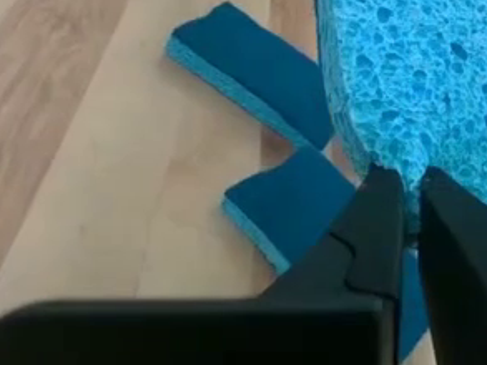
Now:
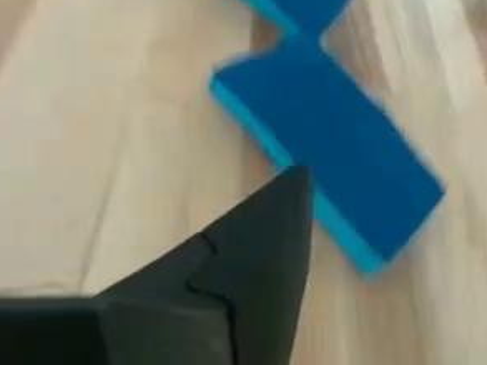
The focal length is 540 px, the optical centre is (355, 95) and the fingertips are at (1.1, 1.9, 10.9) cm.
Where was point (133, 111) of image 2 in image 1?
[153, 237]
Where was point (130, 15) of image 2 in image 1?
[151, 141]
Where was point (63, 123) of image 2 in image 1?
[90, 252]
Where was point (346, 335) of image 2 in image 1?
out of view
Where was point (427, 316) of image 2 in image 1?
out of view
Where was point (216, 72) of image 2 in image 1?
[227, 189]
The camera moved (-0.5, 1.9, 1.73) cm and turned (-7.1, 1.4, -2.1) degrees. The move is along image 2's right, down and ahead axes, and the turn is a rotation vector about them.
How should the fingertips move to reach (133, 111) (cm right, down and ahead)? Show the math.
In image 1: (153, 237)
Lens distortion: small
Without the rotation = (153, 237) rotated by (7.1, -1.4, 2.1) degrees = (139, 161)
Disparity in y = 161 − 111 = 50 px
Pixels from centre = 161 − 95 = 66 px
Depth = (focal length × move down − pixels from centre × move ahead) ÷ disparity = (540 × 1.9 − 66 × 1.73) ÷ 50 = (1026 − 114.18) ÷ 50 = 911.82 ÷ 50 = 18.2 cm
Right of the camera = (x − centre x) × depth ÷ focal length = (133 − 355) × 18.2 ÷ 540 = -7.5 cm
Down from the camera = (y − centre y) × depth ÷ focal length = (111 − 95) × 18.2 ÷ 540 = 0.5 cm
From the fingertips = (right, down, depth) − fingertips = (-7.5, 0.5, 18.2) − (1.1, 1.9, 10.9) = (-8.6, -1.4, 7.3) cm
Would closing now pinch that exact spot? no
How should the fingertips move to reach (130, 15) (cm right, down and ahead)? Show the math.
In image 1: (151, 141)
Lens distortion: small
Without the rotation = (151, 141) rotated by (7.1, -1.4, 2.1) degrees = (136, 66)
Disparity in y = 66 − 15 = 51 px
Pixels from centre = 66 − 95 = -29 px
Depth = (focal length × move down − pixels from centre × move ahead) ÷ disparity = (540 × 1.9 − (-29) × 1.73) ÷ 51 = (1026 − (-50.17)) ÷ 51 = 1076.17 ÷ 51 = 21.1 cm
Right of the camera = (x − centre x) × depth ÷ focal length = (130 − 355) × 21.1 ÷ 540 = -8.8 cm
Down from the camera = (y − centre y) × depth ÷ focal length = (15 − 95) × 21.1 ÷ 540 = -3.1 cm
From the fingertips = (right, down, depth) − fingertips = (-8.8, -3.1, 21.1) − (1.1, 1.9, 10.9) = (-9.9, -5.0, 10.2) cm
Would closing now pinch that exact spot? no
